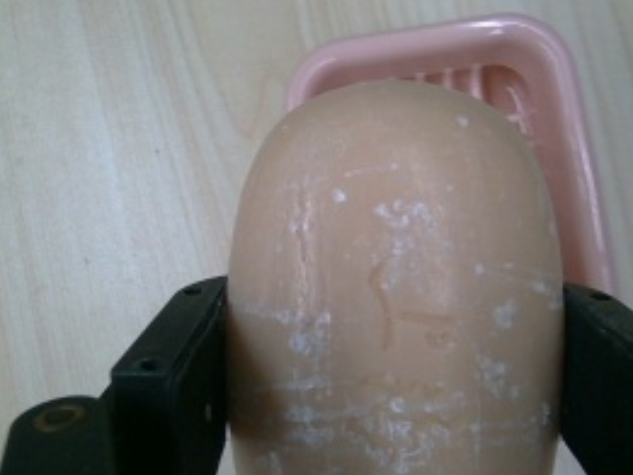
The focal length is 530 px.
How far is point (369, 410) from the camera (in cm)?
7.2
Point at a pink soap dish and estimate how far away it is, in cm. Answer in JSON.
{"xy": [495, 56], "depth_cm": 15.4}
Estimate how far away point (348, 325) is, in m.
0.073
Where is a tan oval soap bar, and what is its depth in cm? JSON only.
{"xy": [396, 292], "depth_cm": 7.3}
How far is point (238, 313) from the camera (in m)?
0.081
